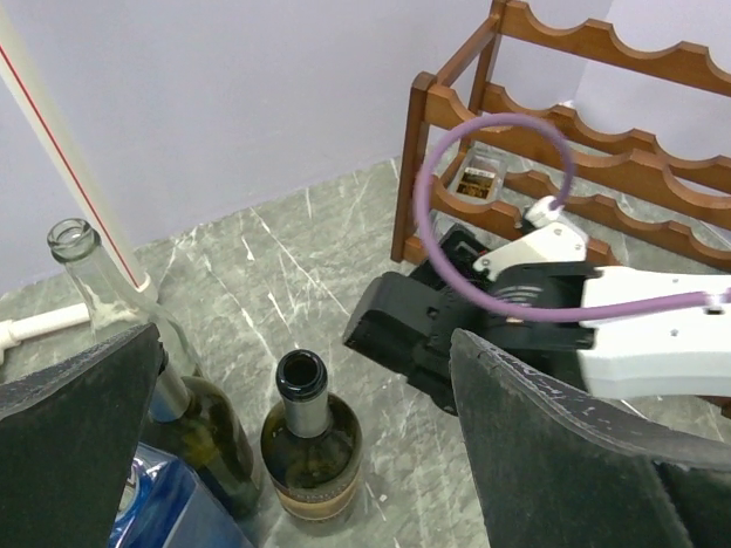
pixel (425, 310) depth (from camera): 34.3 cm
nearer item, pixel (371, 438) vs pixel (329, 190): pixel (371, 438)
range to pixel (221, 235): 71.6 cm
